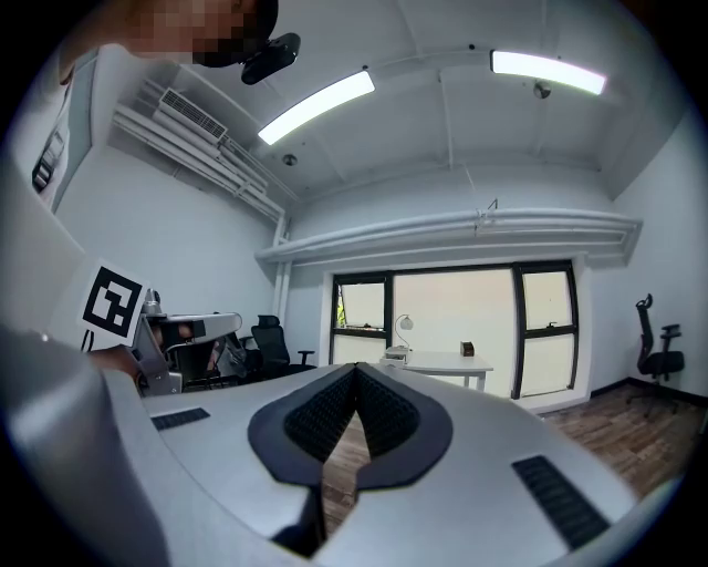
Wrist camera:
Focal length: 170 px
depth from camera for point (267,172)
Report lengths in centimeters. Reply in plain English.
Looking through the camera, point (267,172) is about 204.7 cm away.
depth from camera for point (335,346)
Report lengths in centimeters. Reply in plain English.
Looking through the camera, point (335,346) is about 250.5 cm away.
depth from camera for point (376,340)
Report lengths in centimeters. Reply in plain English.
Looking through the camera, point (376,340) is about 226.2 cm away.
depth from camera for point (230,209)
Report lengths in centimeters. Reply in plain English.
Looking through the camera, point (230,209) is about 206.1 cm away.
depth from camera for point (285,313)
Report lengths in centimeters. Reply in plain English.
Looking through the camera, point (285,313) is about 262.7 cm away.
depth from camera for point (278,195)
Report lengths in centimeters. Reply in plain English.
Looking through the camera, point (278,195) is about 265.2 cm away.
